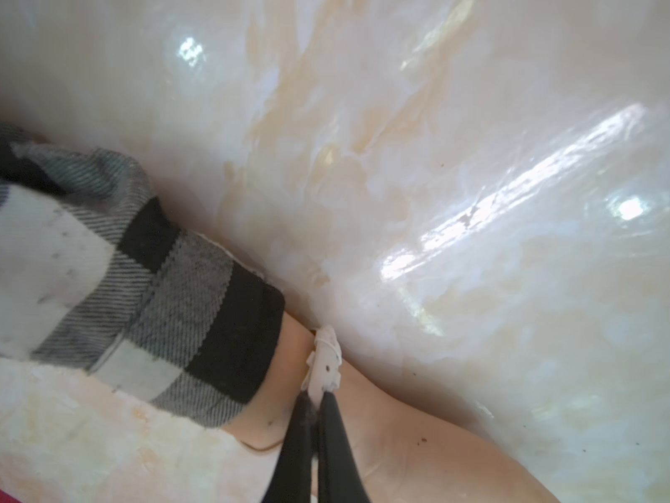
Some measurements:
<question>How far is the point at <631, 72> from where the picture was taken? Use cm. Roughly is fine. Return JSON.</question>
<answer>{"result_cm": 8}</answer>
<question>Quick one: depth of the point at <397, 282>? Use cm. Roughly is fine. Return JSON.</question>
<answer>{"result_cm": 12}</answer>
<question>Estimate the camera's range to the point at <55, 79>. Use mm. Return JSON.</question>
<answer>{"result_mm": 93}</answer>
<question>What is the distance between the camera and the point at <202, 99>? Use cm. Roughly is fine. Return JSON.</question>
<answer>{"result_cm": 9}</answer>
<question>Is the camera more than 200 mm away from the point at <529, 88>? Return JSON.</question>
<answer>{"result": false}</answer>
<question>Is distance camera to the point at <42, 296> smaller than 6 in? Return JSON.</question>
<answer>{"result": true}</answer>
